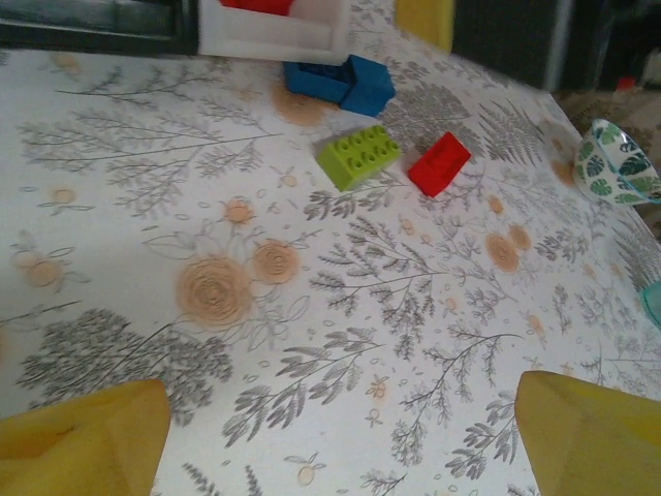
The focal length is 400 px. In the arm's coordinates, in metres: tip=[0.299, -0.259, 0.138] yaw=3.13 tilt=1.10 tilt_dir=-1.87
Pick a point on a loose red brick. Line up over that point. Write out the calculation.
Loose red brick: pixel (440, 163)
Going straight down, the gripper lands at: (214, 451)
Error right in the picture ≈ 0.148 m
Error up in the picture ≈ 0.221 m
Picture right, in the arm's axes = (cos(yaw), sin(yaw)) = (cos(3.13), sin(3.13)) = (-1.000, 0.012)
Picture up, in the arm's axes = (-sin(yaw), cos(yaw)) = (-0.012, -1.000)
Move = error right × picture right + error up × picture up = 0.148 × (-1.000, 0.012) + 0.221 × (-0.012, -1.000) = (-0.151, -0.219) m
Target = tip + move = (0.299, -0.259) + (-0.151, -0.219) = (0.148, -0.478) m
Length of the move = √((-0.151)² + (-0.219)²) = 0.266 m
Already lined up (within 0.02 m)? 0.266 ≥ 0.02, so no
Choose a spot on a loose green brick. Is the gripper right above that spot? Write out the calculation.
Loose green brick: pixel (356, 156)
Going straight down, the gripper lands at: (214, 451)
Error right in the picture ≈ 0.068 m
Error up in the picture ≈ 0.193 m
Picture right, in the arm's axes = (cos(yaw), sin(yaw)) = (cos(3.13), sin(3.13)) = (-1.000, 0.012)
Picture up, in the arm's axes = (-sin(yaw), cos(yaw)) = (-0.012, -1.000)
Move = error right × picture right + error up × picture up = 0.068 × (-1.000, 0.012) + 0.193 × (-0.012, -1.000) = (-0.070, -0.192) m
Target = tip + move = (0.299, -0.259) + (-0.070, -0.192) = (0.229, -0.451) m
Length of the move = √((-0.070)² + (-0.192)²) = 0.204 m
Lined up (within 0.02 m)? 0.204 ≥ 0.02, so no
